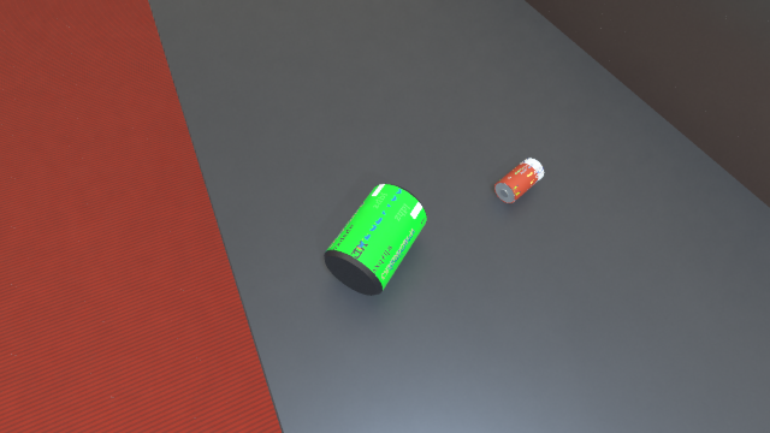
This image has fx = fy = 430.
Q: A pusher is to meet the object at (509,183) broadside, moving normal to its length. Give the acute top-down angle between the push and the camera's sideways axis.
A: 46°
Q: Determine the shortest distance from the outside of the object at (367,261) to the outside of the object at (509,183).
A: 11.6 centimetres
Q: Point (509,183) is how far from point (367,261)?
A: 22.2 centimetres
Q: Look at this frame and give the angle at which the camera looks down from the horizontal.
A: 56°
